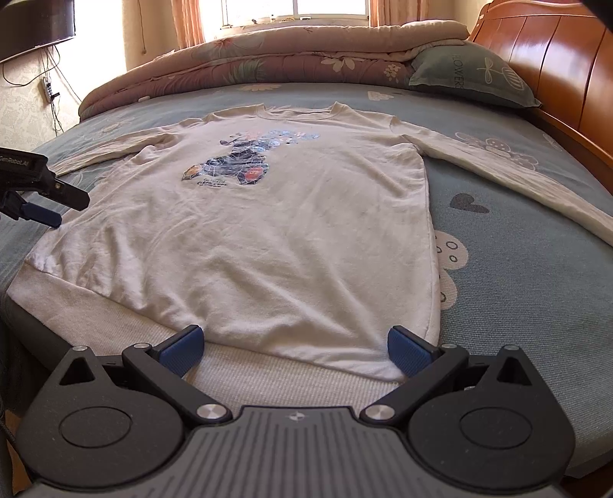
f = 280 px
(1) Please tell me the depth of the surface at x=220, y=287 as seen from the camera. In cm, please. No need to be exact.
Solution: 18 centimetres
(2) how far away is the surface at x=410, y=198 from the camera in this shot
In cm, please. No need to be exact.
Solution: 24 centimetres
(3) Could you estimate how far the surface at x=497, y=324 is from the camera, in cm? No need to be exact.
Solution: 14 centimetres
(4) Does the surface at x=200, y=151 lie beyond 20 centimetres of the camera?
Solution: yes
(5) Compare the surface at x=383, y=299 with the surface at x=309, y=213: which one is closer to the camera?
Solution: the surface at x=383, y=299
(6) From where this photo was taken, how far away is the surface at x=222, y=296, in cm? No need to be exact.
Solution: 17 centimetres
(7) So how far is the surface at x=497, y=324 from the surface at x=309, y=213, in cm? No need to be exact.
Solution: 17 centimetres
